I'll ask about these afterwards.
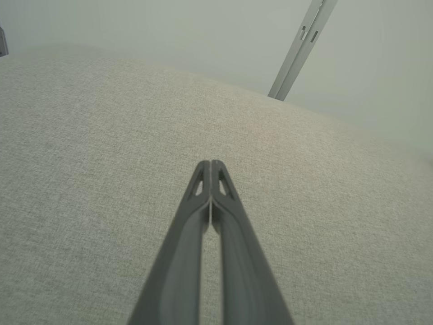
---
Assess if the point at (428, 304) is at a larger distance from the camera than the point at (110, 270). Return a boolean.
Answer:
true
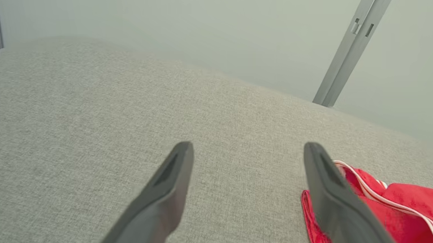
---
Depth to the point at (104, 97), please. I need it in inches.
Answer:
~12.4 in
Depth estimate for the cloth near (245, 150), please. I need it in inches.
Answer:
~11.6 in
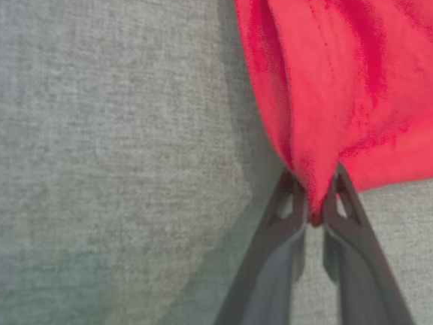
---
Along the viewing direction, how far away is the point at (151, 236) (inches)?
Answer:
~3.7 in
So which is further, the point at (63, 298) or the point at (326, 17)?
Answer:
the point at (326, 17)
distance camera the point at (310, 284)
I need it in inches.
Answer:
~4.1 in
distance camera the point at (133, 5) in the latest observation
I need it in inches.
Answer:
~3.9 in
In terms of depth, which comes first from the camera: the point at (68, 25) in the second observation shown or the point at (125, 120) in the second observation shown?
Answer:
the point at (125, 120) in the second observation shown
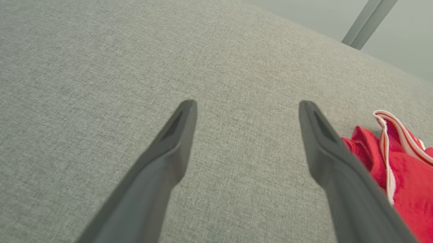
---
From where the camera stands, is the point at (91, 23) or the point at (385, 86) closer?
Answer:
the point at (91, 23)
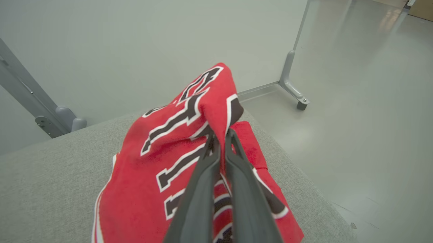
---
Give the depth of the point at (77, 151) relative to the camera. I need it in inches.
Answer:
~9.0 in
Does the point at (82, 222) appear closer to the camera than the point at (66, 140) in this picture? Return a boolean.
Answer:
true
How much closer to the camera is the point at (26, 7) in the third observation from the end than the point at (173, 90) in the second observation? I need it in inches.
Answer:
10.7 in
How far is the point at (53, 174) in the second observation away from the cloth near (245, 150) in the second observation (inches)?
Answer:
~6.9 in
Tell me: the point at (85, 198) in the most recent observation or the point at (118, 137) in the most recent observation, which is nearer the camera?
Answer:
the point at (85, 198) in the most recent observation
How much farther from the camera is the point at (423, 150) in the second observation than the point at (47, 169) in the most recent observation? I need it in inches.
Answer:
7.9 in
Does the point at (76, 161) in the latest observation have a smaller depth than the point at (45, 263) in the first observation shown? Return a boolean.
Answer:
false
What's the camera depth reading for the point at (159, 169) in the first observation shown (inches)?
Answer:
~8.3 in
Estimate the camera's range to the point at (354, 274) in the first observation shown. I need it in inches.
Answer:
~7.7 in
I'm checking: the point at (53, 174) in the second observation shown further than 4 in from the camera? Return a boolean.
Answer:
true
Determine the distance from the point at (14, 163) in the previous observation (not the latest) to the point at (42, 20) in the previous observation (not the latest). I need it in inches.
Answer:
~5.7 in
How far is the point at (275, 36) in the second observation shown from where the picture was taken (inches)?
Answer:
~26.8 in
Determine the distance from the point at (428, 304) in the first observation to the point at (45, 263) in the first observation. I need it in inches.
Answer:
~12.5 in
